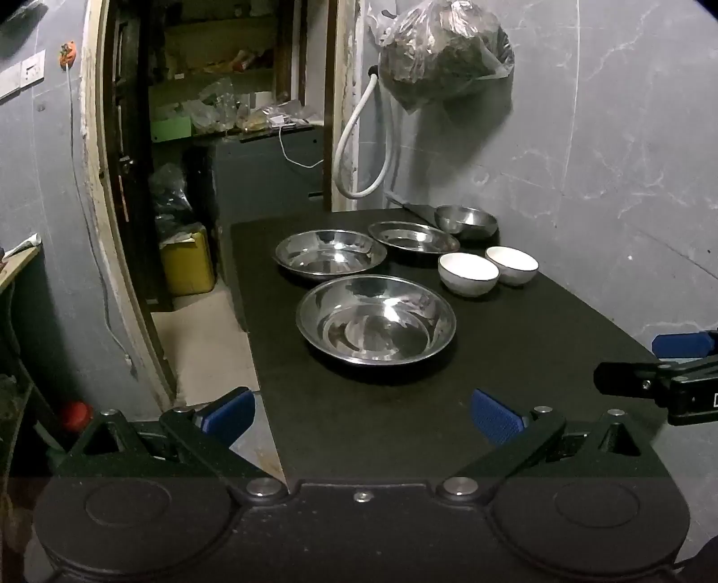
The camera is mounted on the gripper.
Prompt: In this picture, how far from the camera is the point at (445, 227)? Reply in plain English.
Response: The distance between the lens and the point at (445, 227) is 59.0 centimeters.

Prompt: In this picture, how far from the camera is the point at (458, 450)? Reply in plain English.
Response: The distance between the lens and the point at (458, 450) is 24.2 centimeters.

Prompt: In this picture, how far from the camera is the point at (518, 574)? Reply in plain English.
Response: The distance between the lens and the point at (518, 574) is 3.4 centimeters.

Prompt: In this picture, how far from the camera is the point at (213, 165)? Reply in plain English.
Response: The distance between the lens and the point at (213, 165) is 110.3 centimeters.

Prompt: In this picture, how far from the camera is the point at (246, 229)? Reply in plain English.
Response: The distance between the lens and the point at (246, 229) is 62.2 centimeters.

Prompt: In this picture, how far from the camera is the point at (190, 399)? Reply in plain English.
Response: The distance between the lens and the point at (190, 399) is 115.0 centimeters.

